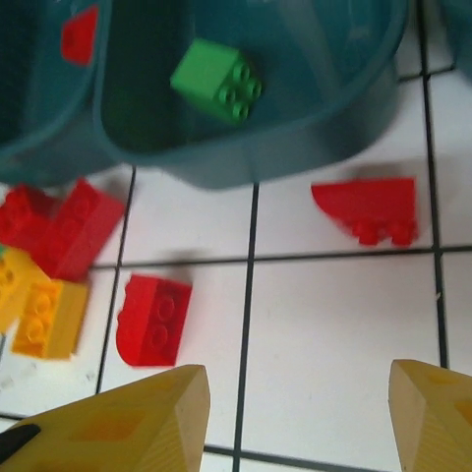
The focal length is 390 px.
**Question:** Would lifting the red lego located at (152, 315) straight up in the picture leave it on the left side of the image?
**Answer:** Yes

**Question:** Of the yellow brick located at (51, 319) or the green brick located at (213, 74), which one would someone be wrong to call the one on the left in this photo?
**Answer:** The green brick

**Question:** Scanning the picture right to left like Arabic text, which would you reach first, the yellow brick located at (51, 319) or the red lego located at (152, 315)?
**Answer:** The red lego

